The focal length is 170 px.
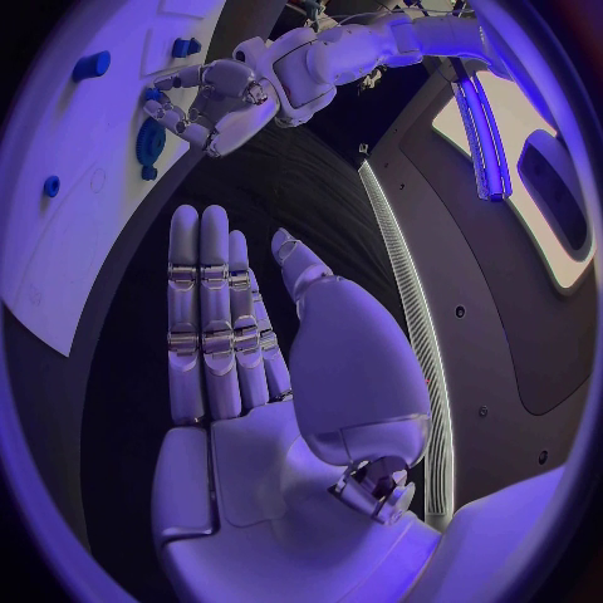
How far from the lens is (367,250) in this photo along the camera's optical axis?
5.139 feet

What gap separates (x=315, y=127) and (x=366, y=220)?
1.511m

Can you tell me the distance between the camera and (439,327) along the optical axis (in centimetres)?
122.9

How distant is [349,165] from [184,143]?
305.6cm

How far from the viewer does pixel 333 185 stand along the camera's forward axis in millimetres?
1682

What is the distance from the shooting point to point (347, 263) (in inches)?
48.88

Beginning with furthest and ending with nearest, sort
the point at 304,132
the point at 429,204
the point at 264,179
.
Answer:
1. the point at 304,132
2. the point at 429,204
3. the point at 264,179

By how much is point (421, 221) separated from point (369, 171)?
1.394 meters

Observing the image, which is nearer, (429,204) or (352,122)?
(429,204)

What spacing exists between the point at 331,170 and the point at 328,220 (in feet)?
3.131

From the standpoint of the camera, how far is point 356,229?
5.200 ft

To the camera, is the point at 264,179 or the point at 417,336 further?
the point at 417,336

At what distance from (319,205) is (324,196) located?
19.5 cm

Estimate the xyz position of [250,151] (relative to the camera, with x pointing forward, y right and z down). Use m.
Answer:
(1.069, -0.357, -0.916)

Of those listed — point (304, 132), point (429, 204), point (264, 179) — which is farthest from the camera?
point (304, 132)

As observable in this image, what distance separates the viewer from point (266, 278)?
0.761m

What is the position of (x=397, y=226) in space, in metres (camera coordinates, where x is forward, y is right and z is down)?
(1.838, 1.271, -0.752)

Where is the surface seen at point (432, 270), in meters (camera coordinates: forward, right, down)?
(1.352, 1.352, -0.240)

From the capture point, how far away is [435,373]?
3.818ft

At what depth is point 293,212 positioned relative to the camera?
1.068 metres

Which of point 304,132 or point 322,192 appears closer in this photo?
point 322,192

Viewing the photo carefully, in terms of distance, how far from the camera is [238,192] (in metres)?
0.846

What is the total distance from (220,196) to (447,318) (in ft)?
6.202
